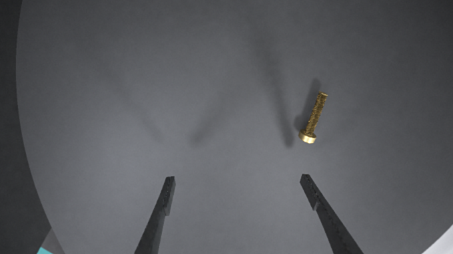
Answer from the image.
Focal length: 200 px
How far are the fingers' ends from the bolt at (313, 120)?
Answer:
5.8 cm
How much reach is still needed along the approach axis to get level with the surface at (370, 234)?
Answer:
1.7 cm
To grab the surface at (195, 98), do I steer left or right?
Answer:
left
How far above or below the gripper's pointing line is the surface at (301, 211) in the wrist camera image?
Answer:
down: 5.7 cm
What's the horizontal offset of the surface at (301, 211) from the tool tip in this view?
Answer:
right: 6.4 cm
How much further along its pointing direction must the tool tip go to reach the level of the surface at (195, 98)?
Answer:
1.9 cm
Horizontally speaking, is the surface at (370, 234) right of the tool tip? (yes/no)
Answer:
yes
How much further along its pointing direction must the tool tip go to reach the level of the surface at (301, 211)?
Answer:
1.9 cm
